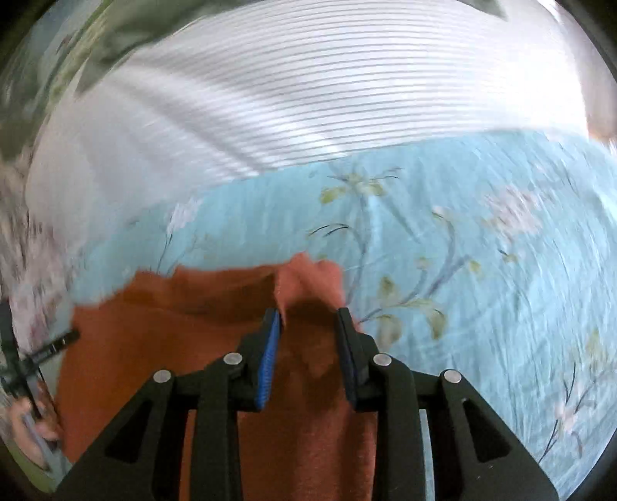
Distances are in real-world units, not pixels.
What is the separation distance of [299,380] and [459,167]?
262 mm

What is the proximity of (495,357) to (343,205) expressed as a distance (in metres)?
0.187

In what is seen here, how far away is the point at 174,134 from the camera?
29.8 cm

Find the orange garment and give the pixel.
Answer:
(193, 339)

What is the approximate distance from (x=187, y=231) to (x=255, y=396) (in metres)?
0.279

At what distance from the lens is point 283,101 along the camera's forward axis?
0.886ft

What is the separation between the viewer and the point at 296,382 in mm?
117

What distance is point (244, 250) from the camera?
0.787ft

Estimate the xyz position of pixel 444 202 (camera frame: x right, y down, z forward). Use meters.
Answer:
(0.129, -0.050, 0.190)

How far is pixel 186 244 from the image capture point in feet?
0.915

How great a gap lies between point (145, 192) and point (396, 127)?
41.4 centimetres

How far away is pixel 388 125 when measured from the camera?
0.835ft

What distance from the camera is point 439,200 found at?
194 mm

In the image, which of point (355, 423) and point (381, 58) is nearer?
point (355, 423)

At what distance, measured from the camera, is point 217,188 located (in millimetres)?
324

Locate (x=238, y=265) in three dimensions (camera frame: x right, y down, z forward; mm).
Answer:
(-67, 10, 230)

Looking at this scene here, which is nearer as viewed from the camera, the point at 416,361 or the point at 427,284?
the point at 416,361

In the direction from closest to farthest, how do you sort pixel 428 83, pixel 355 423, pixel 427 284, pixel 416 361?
pixel 355 423, pixel 416 361, pixel 427 284, pixel 428 83
